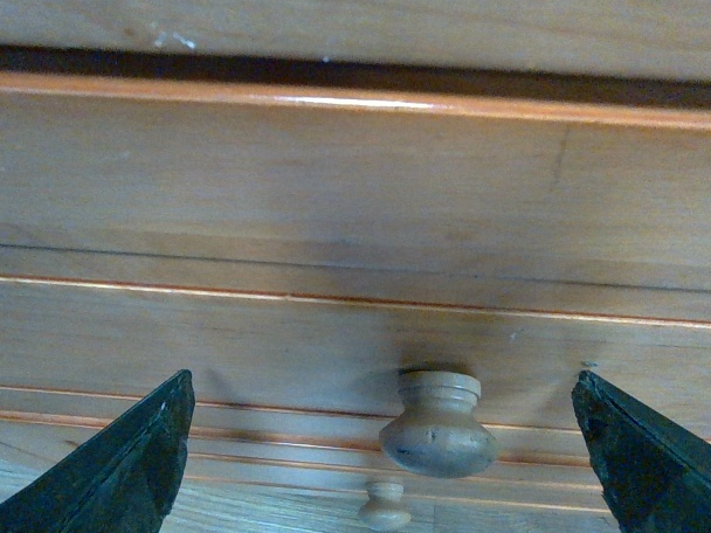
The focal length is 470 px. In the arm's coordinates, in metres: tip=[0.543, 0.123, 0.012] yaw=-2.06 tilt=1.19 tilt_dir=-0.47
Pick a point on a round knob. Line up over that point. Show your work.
Round knob: pixel (436, 424)
Where the gripper would land: (373, 381)
Gap right in the picture ≈ 0.012 m
Gap up in the picture ≈ -0.010 m
Picture right, in the arm's axes = (cos(yaw), sin(yaw)) = (cos(-2.06), sin(-2.06)) = (-0.470, -0.883)
Picture up, in the arm's axes = (-sin(yaw), cos(yaw)) = (0.883, -0.470)
Move = gap right × picture right + gap up × picture up = 0.012 × (-0.470, -0.883) + (-0.010) × (0.883, -0.470) = (-0.014, -0.006) m
Goal = tip + move = (0.543, 0.123) + (-0.014, -0.006) = (0.529, 0.117) m
Distance to move = √((-0.014)² + (-0.006)²) = 0.015 m
Already lined up (within 0.02 m)? 0.015 < 0.02, so yes
